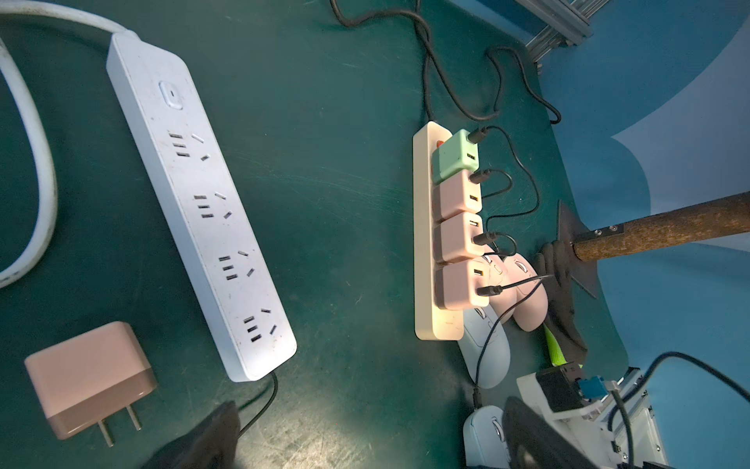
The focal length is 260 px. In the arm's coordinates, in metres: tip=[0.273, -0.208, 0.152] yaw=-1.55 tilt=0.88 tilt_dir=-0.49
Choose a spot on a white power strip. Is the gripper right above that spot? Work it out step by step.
White power strip: at (149, 75)
Going straight down, the gripper lands at: (282, 366)
Offset right in the picture ≈ -0.109 m
Offset up in the picture ≈ 0.179 m
Picture right, in the arm's axes = (cos(yaw), sin(yaw)) = (cos(-1.55), sin(-1.55)) = (0.021, -1.000)
Picture up, in the arm's axes = (-sin(yaw), cos(yaw)) = (1.000, 0.021)
Move = offset right × picture right + offset up × picture up = -0.109 × (0.021, -1.000) + 0.179 × (1.000, 0.021) = (0.177, 0.113) m
Target = tip + move = (0.273, -0.208) + (0.177, 0.113) = (0.450, -0.095) m
Distance to move = √(0.177² + 0.113²) = 0.210 m
Lined up (within 0.02 m)? 0.210 ≥ 0.02, so no
